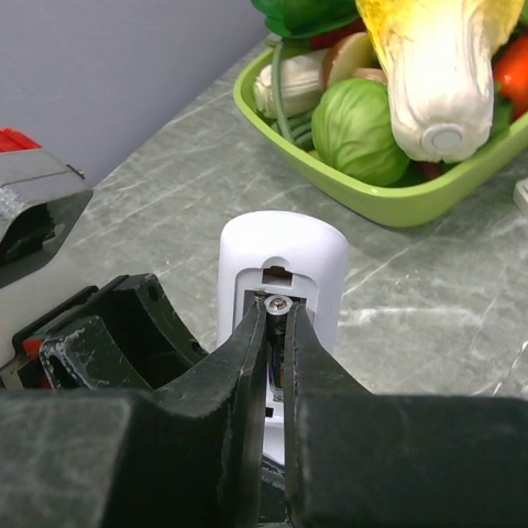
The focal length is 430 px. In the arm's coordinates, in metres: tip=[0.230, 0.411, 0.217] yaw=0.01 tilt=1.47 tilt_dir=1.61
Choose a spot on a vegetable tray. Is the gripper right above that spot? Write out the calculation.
Vegetable tray: at (407, 205)
Spot straight below the gripper: (368, 439)
Offset right in the image ≈ 0.054 m
Offset up in the image ≈ 0.158 m
Image right, in the arm's axes = (cos(yaw), sin(yaw)) = (cos(0.01), sin(0.01)) = (1.000, 0.010)
Image up, in the arm's axes = (-sin(yaw), cos(yaw)) = (-0.010, 1.000)
Move = offset right × image right + offset up × image up = 0.054 × (1.000, 0.010) + 0.158 × (-0.010, 1.000) = (0.052, 0.159) m
Goal = tip + move = (0.230, 0.411) + (0.052, 0.159) = (0.282, 0.570) m
Distance to move = √(0.052² + 0.159²) = 0.167 m
Lined up (within 0.02 m)? 0.167 ≥ 0.02, so no
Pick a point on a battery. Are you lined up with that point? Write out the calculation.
Battery: at (278, 310)
Spot straight below the gripper: (368, 439)
Offset right in the image ≈ 0.004 m
Offset up in the image ≈ -0.004 m
Image right, in the arm's axes = (cos(yaw), sin(yaw)) = (cos(0.01), sin(0.01)) = (1.000, 0.010)
Image up, in the arm's axes = (-sin(yaw), cos(yaw)) = (-0.010, 1.000)
Move = offset right × image right + offset up × image up = 0.004 × (1.000, 0.010) + (-0.004) × (-0.010, 1.000) = (0.004, -0.004) m
Goal = tip + move = (0.230, 0.411) + (0.004, -0.004) = (0.234, 0.407) m
Distance to move = √(0.004² + (-0.004)²) = 0.006 m
Lined up (within 0.02 m)? 0.006 < 0.02, so yes
